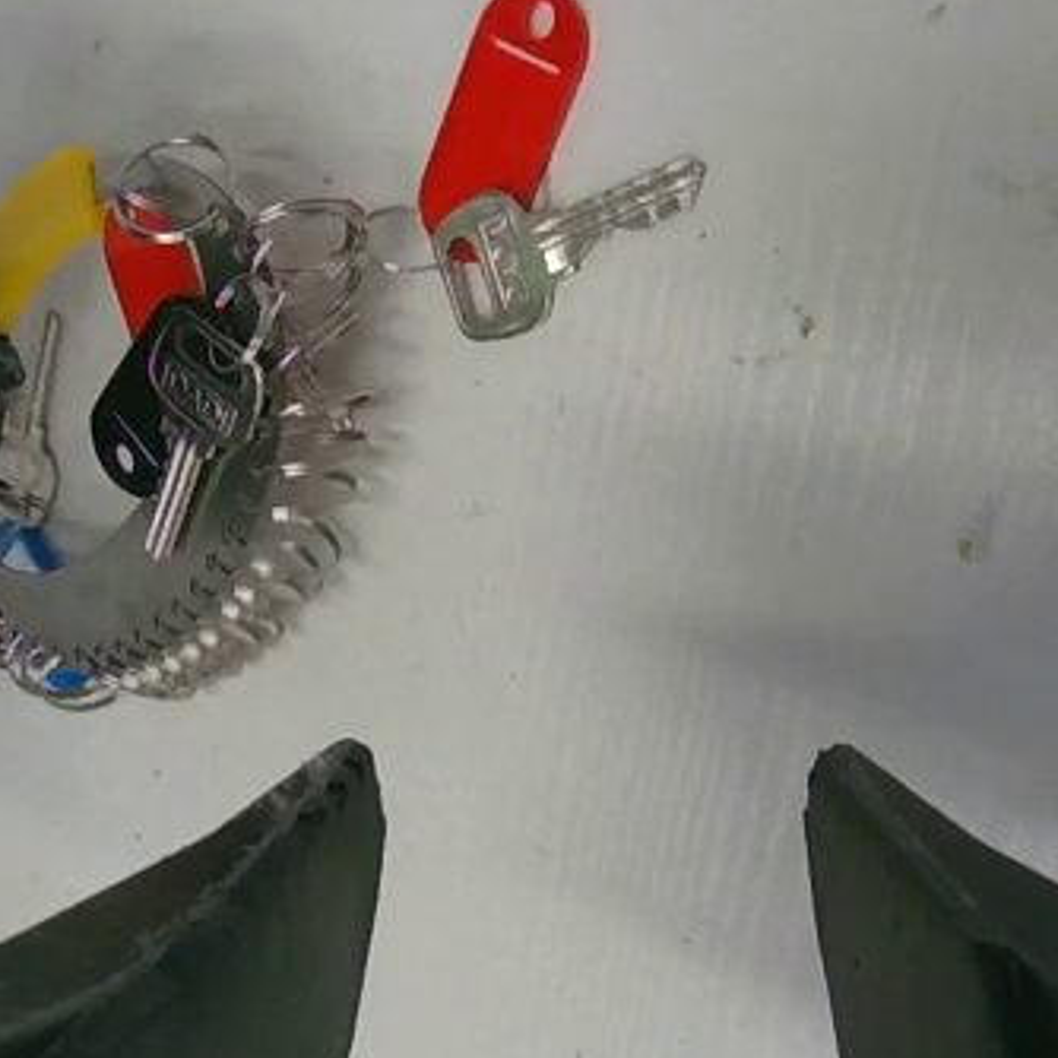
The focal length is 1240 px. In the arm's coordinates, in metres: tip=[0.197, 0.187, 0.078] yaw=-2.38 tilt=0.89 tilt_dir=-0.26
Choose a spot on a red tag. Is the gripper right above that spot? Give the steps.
Red tag: pixel (527, 49)
Spot straight below the gripper: (806, 686)
Error right in the picture ≈ -0.051 m
Error up in the picture ≈ 0.105 m
Picture right, in the arm's axes = (cos(yaw), sin(yaw)) = (cos(-2.38), sin(-2.38)) = (-0.724, -0.690)
Picture up, in the arm's axes = (-sin(yaw), cos(yaw)) = (0.690, -0.724)
Move = error right · picture right + error up · picture up = -0.051 · (-0.724, -0.690) + 0.105 · (0.690, -0.724) = (0.109, -0.041) m
New position = tip + move = (0.197, 0.187) + (0.109, -0.041) = (0.306, 0.146) m
Distance to move = √(0.109² + (-0.041)²) = 0.116 m
Lined up (within 0.02 m)? 0.116 ≥ 0.02, so no
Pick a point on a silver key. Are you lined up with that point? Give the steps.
Silver key: pixel (498, 251)
Spot straight below the gripper: (806, 686)
Error right in the picture ≈ -0.056 m
Error up in the picture ≈ 0.072 m
Picture right, in the arm's axes = (cos(yaw), sin(yaw)) = (cos(-2.38), sin(-2.38)) = (-0.724, -0.690)
Picture up, in the arm's axes = (-sin(yaw), cos(yaw)) = (0.690, -0.724)
Move = error right · picture right + error up · picture up = -0.056 · (-0.724, -0.690) + 0.072 · (0.690, -0.724) = (0.090, -0.013) m
New position = tip + move = (0.197, 0.187) + (0.090, -0.013) = (0.287, 0.174) m
Distance to move = √(0.090² + (-0.013)²) = 0.091 m
Lined up (within 0.02 m)? 0.091 ≥ 0.02, so no
